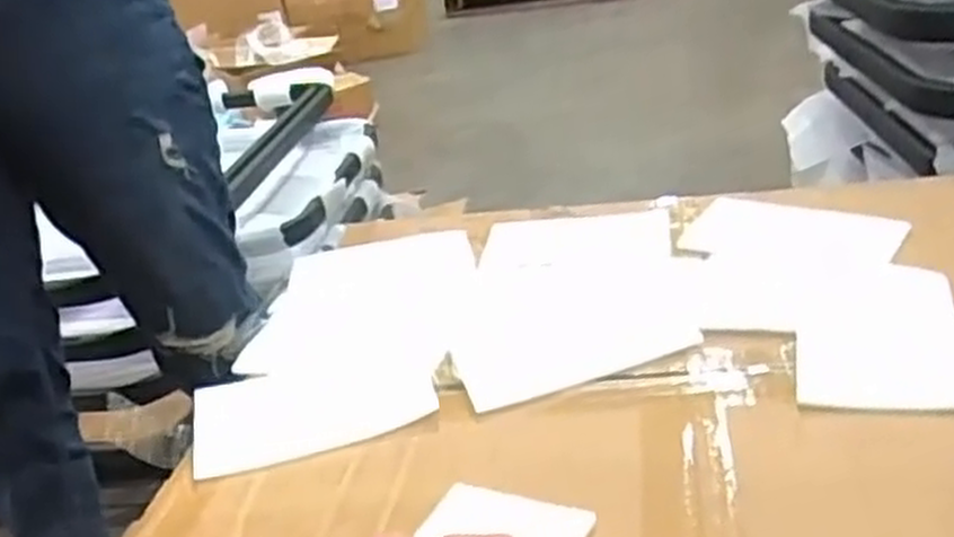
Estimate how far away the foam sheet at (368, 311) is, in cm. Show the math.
Edges: (233, 370), (464, 232)
True size ≈ 20.2 cm
Size in the image = √((464 - 233)² + (370 - 232)²) = 269 px
Focal length ≈ 900 px
Distance = focal length · true size / size in the image = 900 · 20.2 / 269 = 67.6 cm
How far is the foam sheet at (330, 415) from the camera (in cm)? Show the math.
Edges: (193, 437), (434, 385)
True size ≈ 15.1 cm
Size in the image = √((434 - 193)² + (437 - 385)²) = 247 px
Distance = focal length · true size / size in the image = 900 · 15.1 / 247 = 55.0 cm
